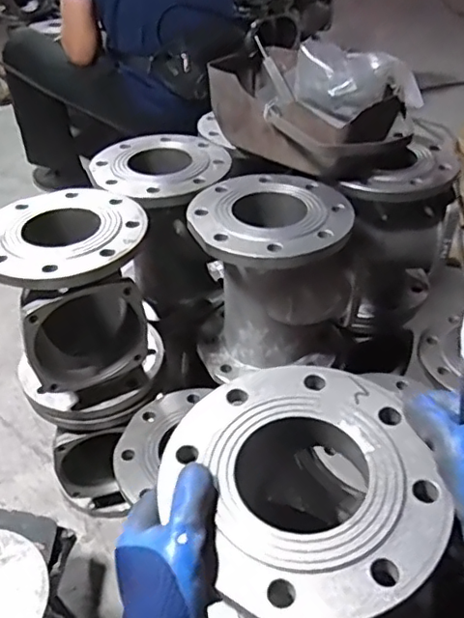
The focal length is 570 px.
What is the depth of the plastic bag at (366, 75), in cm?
81.4
